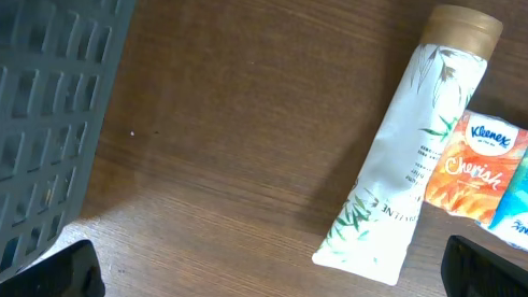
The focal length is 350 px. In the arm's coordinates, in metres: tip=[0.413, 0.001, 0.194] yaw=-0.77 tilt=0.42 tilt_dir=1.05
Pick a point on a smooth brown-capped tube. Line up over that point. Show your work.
Smooth brown-capped tube: at (412, 156)
Where the gripper would land: (297, 162)
Gap right in the image: about 0.082 m
Gap up in the image: about 0.011 m
Image right, in the arm's axes = (cos(yaw), sin(yaw)) = (cos(-0.77), sin(-0.77)) = (0.718, -0.696)
Image up, in the arm's axes = (-sin(yaw), cos(yaw)) = (0.696, 0.718)
Move = gap right * image right + gap up * image up = 0.082 * (0.718, -0.696) + 0.011 * (0.696, 0.718) = (0.067, -0.049) m
Goal = tip + move = (0.413, 0.001) + (0.067, -0.049) = (0.480, -0.048) m
Length of the move = sqrt(0.067^2 + (-0.049)^2) = 0.083 m
Lined up before moving (within 0.02 m)? 0.083 >= 0.02, so no
